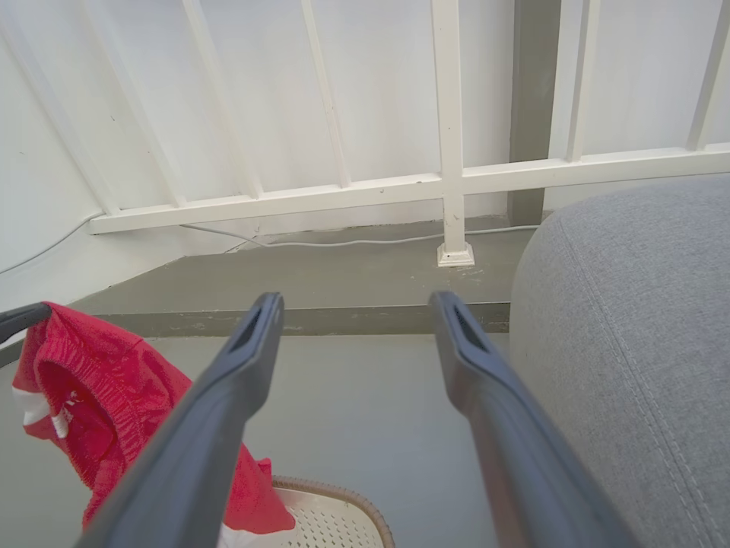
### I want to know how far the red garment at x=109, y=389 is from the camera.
~23.2 cm.

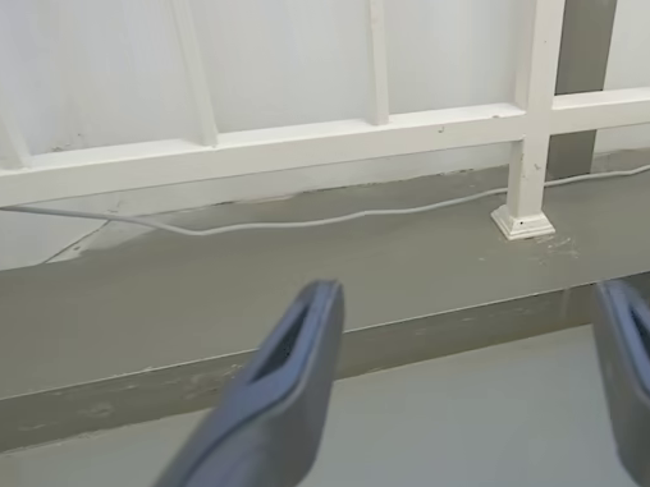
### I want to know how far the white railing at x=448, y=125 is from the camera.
~74.2 cm.

